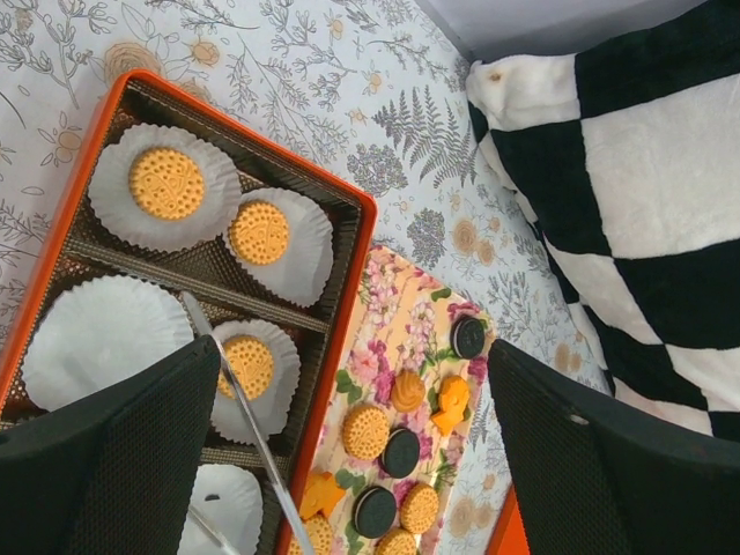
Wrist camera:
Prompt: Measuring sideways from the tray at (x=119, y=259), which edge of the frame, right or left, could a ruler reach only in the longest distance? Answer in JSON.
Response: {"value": "right"}

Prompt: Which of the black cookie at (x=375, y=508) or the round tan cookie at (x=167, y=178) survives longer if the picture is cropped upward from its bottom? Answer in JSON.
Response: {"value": "the round tan cookie"}

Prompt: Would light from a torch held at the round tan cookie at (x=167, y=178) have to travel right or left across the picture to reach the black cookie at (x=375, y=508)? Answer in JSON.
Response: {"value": "right"}

